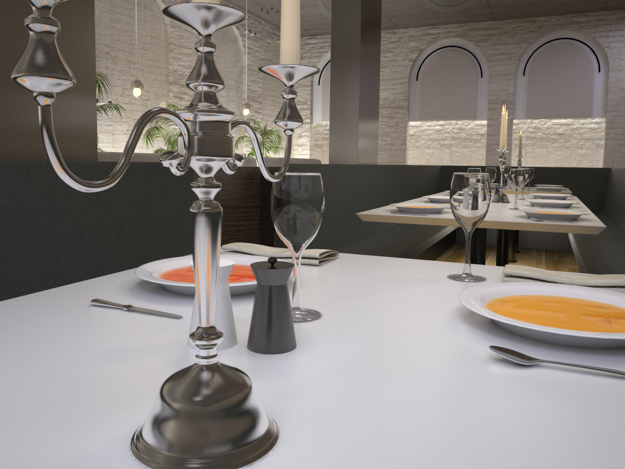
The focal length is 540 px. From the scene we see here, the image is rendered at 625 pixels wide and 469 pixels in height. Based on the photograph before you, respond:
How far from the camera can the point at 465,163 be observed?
41.2 ft

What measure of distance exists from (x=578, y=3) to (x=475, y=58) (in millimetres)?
2108

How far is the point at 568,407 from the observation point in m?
0.55

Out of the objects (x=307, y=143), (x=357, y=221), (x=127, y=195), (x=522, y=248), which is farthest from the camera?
(x=307, y=143)

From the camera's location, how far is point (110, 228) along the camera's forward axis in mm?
1747

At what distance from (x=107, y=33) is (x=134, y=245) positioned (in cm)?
606

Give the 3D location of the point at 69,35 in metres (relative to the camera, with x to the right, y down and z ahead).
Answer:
(-0.95, -0.69, 2.12)

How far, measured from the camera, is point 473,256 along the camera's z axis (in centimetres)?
267

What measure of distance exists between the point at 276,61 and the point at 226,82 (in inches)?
82.4

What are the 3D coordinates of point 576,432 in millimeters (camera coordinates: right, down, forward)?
(245, 205, 502)

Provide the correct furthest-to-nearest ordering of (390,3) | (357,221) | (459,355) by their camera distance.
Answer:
(390,3), (357,221), (459,355)

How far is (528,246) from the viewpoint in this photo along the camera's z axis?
668cm

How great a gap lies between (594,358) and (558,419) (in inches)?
8.4

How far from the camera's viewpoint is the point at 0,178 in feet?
4.59

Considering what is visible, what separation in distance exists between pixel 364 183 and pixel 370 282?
3.09m

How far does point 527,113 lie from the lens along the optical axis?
10665 millimetres

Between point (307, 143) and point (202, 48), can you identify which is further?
point (307, 143)

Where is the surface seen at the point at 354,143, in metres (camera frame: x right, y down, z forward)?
(0.43, -0.68, 5.44)

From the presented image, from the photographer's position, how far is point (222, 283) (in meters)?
0.72

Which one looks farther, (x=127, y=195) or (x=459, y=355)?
(x=127, y=195)

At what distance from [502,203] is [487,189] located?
8.53 feet

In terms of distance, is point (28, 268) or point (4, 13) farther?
point (4, 13)

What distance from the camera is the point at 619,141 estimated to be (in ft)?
32.8
